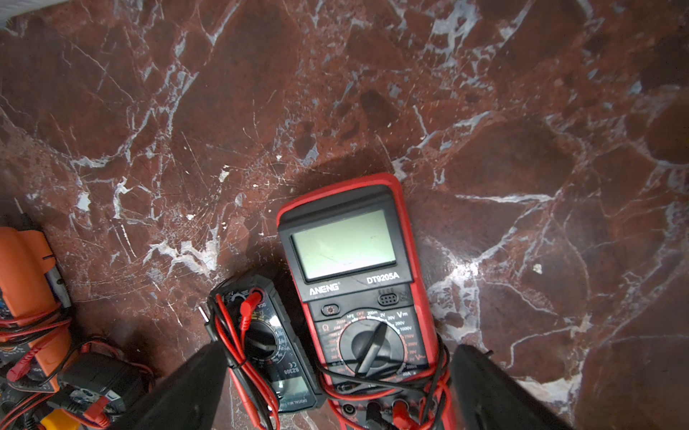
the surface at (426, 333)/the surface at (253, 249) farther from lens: The surface at (253, 249).
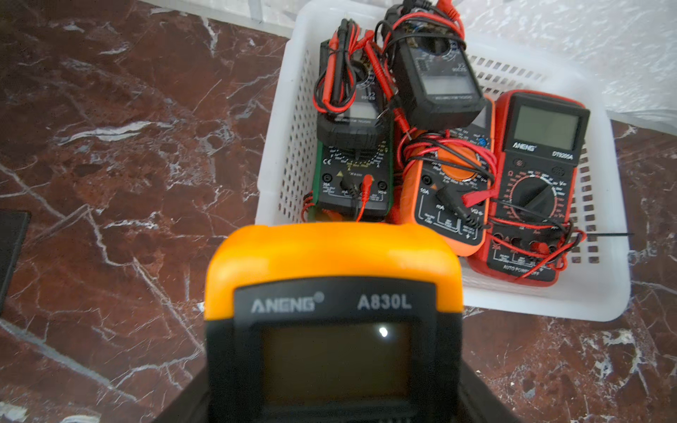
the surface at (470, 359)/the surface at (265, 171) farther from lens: The surface at (470, 359).
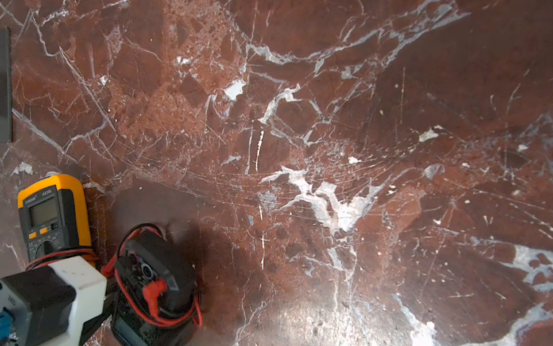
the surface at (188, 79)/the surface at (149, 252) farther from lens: The surface at (188, 79).
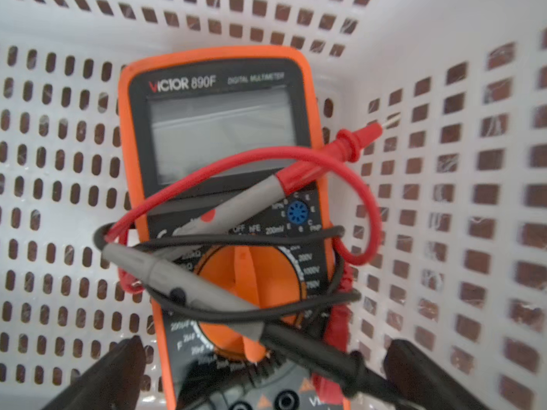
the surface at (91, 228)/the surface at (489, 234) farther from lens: The surface at (91, 228).
